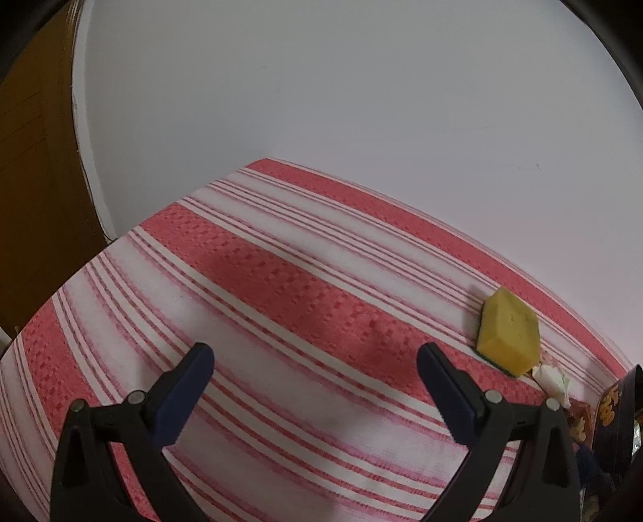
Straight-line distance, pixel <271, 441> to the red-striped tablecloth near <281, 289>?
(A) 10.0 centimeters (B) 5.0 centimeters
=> A
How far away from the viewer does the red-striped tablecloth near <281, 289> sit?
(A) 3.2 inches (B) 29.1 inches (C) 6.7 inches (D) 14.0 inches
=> C
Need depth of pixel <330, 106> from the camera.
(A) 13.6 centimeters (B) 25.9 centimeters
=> B
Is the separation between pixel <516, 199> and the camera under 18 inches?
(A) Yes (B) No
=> A
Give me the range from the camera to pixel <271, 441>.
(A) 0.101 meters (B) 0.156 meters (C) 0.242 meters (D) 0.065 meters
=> A
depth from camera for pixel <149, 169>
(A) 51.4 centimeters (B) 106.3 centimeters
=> A
